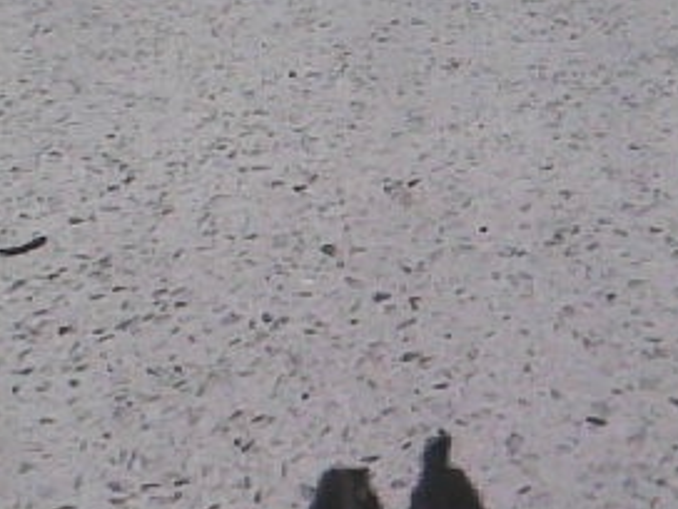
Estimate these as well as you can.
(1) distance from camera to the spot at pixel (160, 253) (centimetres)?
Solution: 23.3 cm.
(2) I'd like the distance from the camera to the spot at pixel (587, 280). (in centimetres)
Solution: 21.2 cm.
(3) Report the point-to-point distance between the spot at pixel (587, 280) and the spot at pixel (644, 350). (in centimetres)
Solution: 2.0 cm.
